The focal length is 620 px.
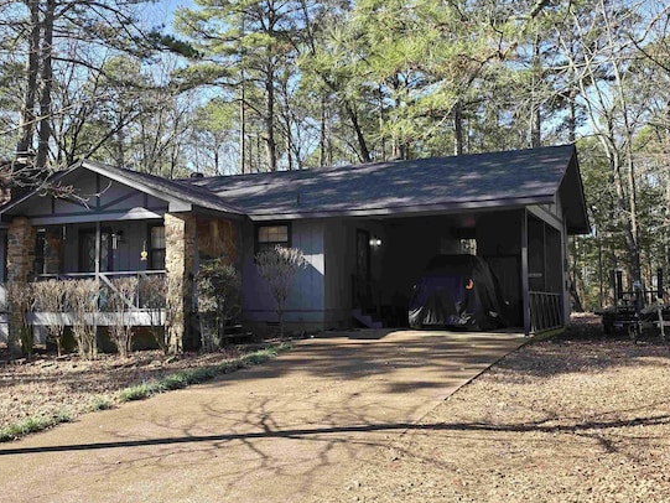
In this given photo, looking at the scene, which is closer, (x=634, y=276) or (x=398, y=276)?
(x=398, y=276)

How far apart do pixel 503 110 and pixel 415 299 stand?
4.53 m

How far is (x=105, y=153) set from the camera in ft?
90.1

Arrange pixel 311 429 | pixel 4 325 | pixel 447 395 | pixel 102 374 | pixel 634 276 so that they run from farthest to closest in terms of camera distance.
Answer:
pixel 634 276 → pixel 4 325 → pixel 102 374 → pixel 447 395 → pixel 311 429

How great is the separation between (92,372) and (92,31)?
658cm

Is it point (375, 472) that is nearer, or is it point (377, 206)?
point (375, 472)

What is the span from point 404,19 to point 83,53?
15284mm

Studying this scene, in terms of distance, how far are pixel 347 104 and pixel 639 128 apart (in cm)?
1030

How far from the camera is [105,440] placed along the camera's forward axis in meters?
5.40

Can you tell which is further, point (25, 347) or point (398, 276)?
point (398, 276)

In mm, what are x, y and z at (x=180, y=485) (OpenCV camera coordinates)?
(-1043, 1571, 4172)

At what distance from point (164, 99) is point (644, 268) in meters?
22.7

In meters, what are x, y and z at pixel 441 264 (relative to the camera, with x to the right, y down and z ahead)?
(2.28, 0.28, 13.43)

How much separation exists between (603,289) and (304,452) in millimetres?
29515

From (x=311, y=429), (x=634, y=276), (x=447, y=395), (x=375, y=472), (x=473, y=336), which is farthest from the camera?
(x=634, y=276)

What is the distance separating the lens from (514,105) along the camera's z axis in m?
9.25

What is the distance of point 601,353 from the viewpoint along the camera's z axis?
1002cm

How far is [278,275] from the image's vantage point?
1232cm

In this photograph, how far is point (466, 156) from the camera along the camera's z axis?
1537cm

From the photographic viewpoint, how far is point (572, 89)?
9.57 meters

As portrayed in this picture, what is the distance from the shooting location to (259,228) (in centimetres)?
1382

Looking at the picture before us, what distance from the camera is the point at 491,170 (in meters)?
13.7

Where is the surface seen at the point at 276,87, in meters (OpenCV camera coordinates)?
(-2.66, -7.48, 28.23)
